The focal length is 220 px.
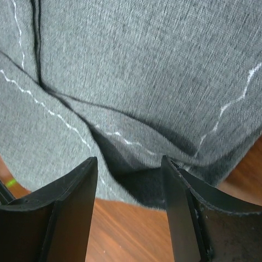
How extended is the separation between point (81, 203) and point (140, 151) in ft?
0.243

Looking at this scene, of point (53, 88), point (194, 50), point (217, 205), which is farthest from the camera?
point (53, 88)

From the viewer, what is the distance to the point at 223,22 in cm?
10.4

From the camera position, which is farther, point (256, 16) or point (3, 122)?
point (3, 122)

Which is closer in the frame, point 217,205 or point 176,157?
point 217,205

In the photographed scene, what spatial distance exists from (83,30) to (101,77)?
0.114 ft

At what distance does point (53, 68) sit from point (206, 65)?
0.447 feet

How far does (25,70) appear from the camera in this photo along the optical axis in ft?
0.715

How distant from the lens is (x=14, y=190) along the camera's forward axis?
43.4 centimetres

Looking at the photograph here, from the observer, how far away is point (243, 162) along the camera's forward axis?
5.00 inches

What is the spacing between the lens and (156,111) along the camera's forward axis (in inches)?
5.77

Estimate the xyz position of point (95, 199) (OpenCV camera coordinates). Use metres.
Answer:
(-0.040, 0.078, 0.247)

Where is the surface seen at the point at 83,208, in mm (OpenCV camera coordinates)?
(-23, 37, 103)

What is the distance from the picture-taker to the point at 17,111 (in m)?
0.246

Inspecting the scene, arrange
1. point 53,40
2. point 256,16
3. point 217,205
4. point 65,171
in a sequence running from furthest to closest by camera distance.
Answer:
1. point 65,171
2. point 53,40
3. point 256,16
4. point 217,205

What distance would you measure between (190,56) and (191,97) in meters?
0.023

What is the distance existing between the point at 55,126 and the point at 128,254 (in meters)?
0.171

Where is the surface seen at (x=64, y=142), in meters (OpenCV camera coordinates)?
(-0.070, 0.012, 0.225)

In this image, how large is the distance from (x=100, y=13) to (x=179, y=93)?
7.5 cm

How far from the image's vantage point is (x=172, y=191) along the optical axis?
0.108m

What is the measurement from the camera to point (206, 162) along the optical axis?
13.6 centimetres

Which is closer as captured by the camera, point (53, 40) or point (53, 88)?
point (53, 40)

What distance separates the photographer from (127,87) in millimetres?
154
